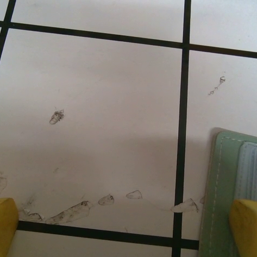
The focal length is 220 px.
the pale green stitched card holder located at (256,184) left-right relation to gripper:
right
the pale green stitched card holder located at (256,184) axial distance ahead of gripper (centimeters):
1
